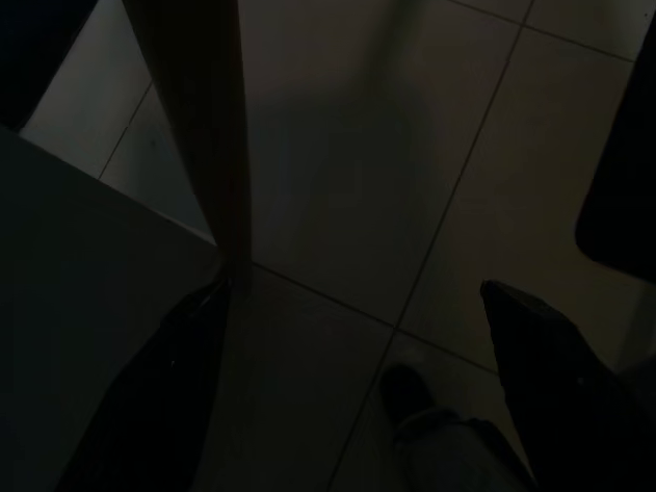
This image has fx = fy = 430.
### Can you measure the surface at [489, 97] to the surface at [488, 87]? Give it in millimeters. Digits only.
18

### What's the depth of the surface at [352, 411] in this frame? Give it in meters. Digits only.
0.659

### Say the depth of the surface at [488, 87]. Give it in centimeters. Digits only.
75.1

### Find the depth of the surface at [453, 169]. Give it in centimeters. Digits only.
72.5

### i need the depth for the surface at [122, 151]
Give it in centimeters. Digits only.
77.7

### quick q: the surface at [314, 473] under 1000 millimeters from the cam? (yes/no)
yes

